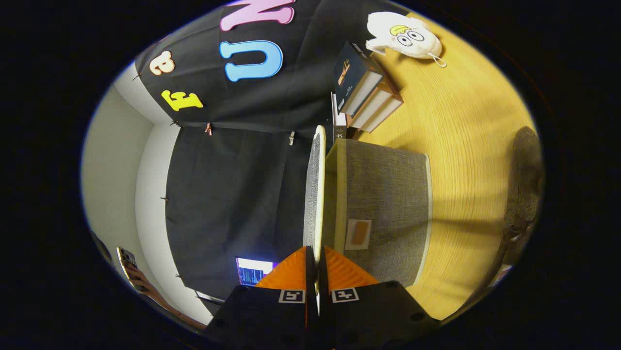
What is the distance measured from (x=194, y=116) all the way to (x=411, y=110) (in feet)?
4.75

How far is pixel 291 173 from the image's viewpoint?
1.09 m

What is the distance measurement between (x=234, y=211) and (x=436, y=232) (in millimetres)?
1135

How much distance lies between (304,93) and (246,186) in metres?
0.79

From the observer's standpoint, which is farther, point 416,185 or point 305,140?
point 305,140

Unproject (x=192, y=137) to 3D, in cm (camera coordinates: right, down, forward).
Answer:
(-108.5, -44.1, 105.6)

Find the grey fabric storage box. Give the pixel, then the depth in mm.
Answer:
[388, 204], 184 mm

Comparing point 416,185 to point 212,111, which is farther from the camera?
point 212,111

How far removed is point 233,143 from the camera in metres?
1.09

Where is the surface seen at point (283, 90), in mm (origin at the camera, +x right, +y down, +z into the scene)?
(-171, -566, 722)

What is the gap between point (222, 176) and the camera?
1044 millimetres

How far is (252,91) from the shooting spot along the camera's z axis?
2.370ft

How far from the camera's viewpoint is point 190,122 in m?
1.01

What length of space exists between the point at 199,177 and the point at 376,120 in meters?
1.26

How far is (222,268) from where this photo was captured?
909mm

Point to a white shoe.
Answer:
[402, 33]

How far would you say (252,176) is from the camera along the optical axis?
1065 millimetres

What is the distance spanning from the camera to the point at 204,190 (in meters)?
1.01

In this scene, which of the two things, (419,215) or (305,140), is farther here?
(305,140)
